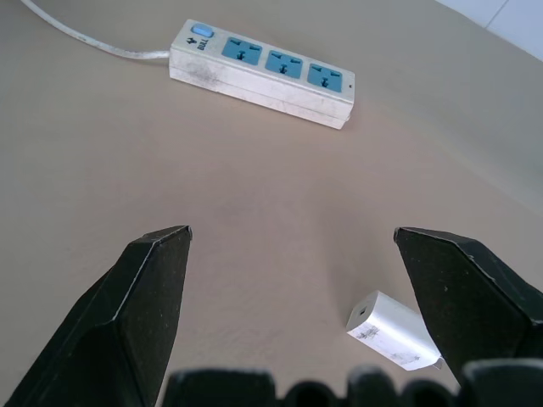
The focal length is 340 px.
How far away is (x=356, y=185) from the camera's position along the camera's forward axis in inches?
12.64

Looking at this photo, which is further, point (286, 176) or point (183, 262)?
point (286, 176)

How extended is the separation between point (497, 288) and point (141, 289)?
0.226 feet

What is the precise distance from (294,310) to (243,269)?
0.047 metres

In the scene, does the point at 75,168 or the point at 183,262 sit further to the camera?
the point at 75,168

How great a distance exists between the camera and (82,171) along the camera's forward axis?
24.9 centimetres

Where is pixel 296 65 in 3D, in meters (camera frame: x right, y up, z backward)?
(0.029, 0.133, -0.328)

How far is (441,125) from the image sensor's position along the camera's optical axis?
0.413 metres

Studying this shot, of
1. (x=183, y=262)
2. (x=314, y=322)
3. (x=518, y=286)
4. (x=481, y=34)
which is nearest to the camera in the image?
(x=518, y=286)

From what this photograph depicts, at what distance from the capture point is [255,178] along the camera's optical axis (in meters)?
0.293

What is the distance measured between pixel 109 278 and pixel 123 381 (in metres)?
0.019

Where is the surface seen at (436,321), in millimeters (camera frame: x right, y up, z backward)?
(42, -30, -82)

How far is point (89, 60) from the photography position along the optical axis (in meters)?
0.308

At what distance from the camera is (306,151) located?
328 mm

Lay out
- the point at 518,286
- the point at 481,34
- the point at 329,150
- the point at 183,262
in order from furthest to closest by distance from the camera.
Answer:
1. the point at 481,34
2. the point at 329,150
3. the point at 183,262
4. the point at 518,286

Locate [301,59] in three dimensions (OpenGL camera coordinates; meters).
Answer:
(0.035, 0.142, -0.336)

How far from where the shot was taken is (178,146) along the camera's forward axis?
0.943 ft

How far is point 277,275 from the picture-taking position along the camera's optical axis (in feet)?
0.815

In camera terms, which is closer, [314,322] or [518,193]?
[314,322]

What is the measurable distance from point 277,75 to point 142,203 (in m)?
0.169

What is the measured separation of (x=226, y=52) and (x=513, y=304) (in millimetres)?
304

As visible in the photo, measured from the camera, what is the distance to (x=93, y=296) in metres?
0.063

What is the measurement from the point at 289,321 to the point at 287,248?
56mm
